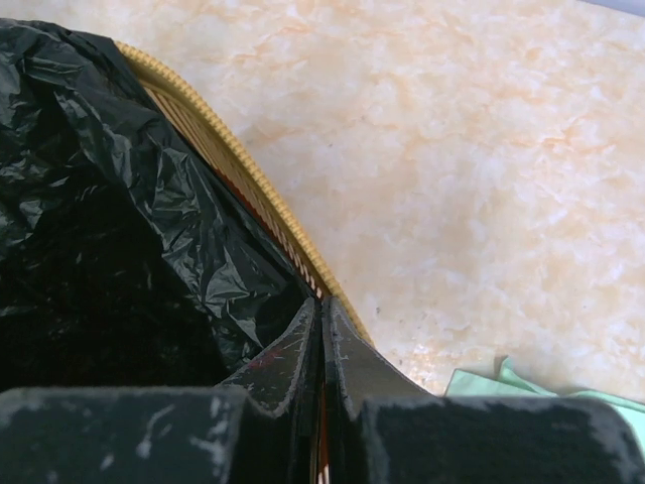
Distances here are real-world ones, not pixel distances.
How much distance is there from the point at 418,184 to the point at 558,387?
0.825ft

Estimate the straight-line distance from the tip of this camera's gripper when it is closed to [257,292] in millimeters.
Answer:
26

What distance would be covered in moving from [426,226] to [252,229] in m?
0.32

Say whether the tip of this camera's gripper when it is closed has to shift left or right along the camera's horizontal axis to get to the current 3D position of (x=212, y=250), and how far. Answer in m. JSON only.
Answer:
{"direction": "left", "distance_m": 0.040}

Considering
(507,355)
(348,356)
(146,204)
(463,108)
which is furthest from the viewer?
(463,108)

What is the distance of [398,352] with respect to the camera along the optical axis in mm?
439

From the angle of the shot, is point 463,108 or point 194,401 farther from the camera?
point 463,108

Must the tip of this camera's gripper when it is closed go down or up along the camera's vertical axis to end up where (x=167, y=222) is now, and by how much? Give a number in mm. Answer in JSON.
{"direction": "up", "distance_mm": 29}

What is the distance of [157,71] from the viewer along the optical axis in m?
0.17

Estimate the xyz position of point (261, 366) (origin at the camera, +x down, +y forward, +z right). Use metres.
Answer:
(0.025, 0.087, -0.012)

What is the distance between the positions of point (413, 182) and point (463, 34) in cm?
18.2

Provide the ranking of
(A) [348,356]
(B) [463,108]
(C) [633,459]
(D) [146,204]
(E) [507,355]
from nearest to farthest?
(C) [633,459] → (A) [348,356] → (D) [146,204] → (E) [507,355] → (B) [463,108]

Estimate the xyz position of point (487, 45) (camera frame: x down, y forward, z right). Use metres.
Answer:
(-0.220, 0.483, 0.185)

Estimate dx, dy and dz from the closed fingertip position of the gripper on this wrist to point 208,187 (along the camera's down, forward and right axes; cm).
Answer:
(-4.2, 1.2, -4.2)

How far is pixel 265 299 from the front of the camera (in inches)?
6.26

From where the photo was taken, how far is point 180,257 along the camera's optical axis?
6.25 inches

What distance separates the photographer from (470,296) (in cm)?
44.5

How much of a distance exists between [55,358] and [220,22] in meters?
0.39

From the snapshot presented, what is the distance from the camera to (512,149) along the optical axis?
1.528 ft

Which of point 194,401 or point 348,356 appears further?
point 348,356

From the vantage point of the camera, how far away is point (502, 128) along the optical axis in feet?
1.54

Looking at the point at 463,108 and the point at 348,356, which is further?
the point at 463,108

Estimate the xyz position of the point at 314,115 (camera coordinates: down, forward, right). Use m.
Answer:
(-0.137, 0.475, -0.008)

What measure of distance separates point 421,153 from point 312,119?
0.405 ft

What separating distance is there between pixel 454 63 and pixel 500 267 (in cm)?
23.2

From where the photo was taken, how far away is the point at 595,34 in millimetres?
483

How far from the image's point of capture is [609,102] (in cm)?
47.2
